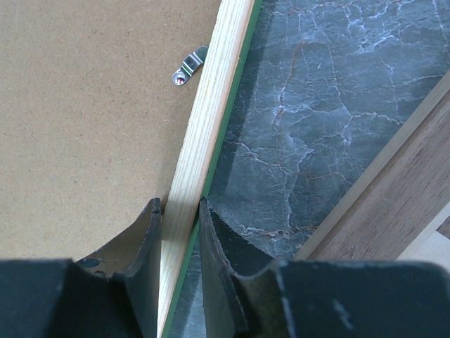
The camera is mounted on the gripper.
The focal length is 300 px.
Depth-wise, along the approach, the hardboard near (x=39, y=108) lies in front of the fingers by 5.8 cm.
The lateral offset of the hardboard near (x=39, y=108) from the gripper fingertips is 8.3 cm left.
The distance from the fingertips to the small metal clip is 7.1 cm.
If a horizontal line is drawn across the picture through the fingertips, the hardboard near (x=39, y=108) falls above it.
